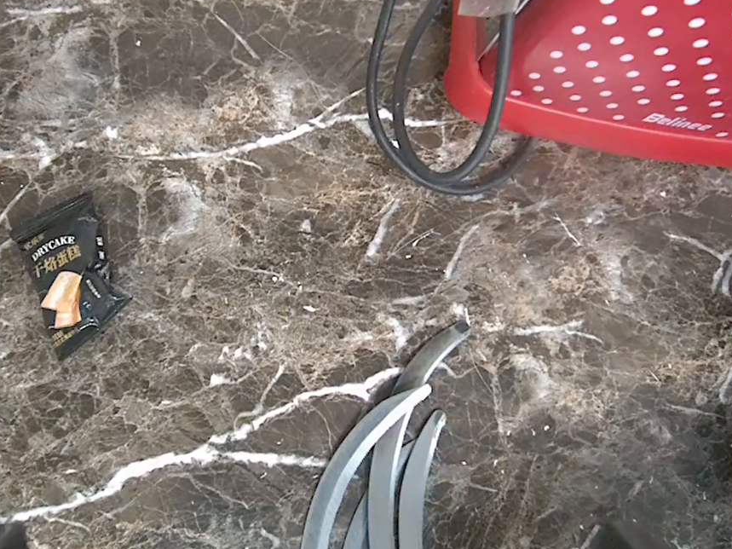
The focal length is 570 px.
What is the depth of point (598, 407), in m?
0.372
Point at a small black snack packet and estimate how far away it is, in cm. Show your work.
Location: (60, 240)
Edge pixels: (48, 210), (95, 334)
Span in pixels = √((95 - 48)² + (334 - 210)²) = 133 px
Physical span ≈ 7.7 cm
Distance from the camera = focal length · physical span / span in pixels = 570 · 7.7 / 133 = 33.0 cm
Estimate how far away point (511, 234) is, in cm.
38.9
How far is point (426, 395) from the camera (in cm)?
36.1
